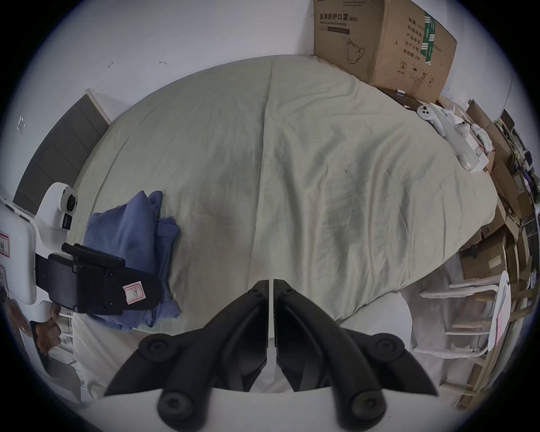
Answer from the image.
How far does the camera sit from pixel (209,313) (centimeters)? 15.4 cm
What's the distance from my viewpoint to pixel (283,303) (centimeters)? 7.5 cm
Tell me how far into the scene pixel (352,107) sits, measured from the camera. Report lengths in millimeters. 298 mm
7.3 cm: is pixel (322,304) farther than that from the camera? yes
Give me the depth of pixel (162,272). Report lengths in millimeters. 166 mm
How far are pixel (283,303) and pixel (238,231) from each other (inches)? 5.0 in
